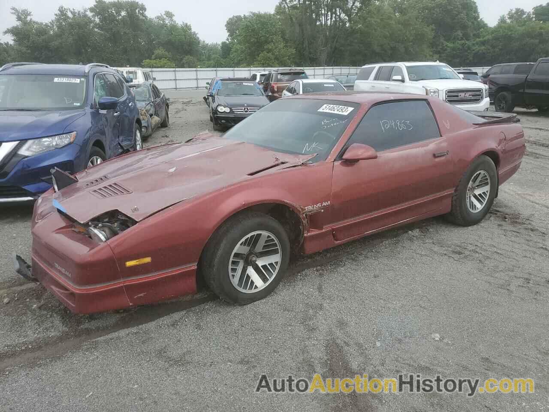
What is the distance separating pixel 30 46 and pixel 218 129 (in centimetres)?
6538

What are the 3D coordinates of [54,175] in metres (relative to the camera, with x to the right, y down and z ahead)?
(-1.86, -0.26, 3.42)

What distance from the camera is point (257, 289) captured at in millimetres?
3055

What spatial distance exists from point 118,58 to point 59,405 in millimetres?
75341

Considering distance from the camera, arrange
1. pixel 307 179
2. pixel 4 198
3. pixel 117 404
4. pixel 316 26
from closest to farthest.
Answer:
pixel 117 404
pixel 307 179
pixel 4 198
pixel 316 26

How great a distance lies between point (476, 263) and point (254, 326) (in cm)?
225

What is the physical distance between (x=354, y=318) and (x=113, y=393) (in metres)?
1.62

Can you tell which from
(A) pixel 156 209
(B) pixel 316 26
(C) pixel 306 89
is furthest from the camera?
(B) pixel 316 26

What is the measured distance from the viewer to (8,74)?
5805 millimetres

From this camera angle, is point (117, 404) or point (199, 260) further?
point (199, 260)

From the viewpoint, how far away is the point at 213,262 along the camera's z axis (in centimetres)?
276

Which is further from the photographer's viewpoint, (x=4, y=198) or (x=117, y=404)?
(x=4, y=198)

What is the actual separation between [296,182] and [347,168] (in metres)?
0.52

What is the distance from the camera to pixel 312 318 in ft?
9.48

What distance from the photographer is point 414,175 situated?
385cm

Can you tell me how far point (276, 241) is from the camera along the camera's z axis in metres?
3.06

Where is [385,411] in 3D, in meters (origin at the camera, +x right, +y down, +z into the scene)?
(0.58, 1.07, 2.12)

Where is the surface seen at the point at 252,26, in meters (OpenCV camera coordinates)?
(-2.91, -24.13, 54.50)

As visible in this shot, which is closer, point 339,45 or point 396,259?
point 396,259

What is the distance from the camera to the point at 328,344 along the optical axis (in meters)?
2.61

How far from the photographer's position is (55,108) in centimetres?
539

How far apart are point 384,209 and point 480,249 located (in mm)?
1164

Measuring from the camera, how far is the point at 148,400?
7.02 ft
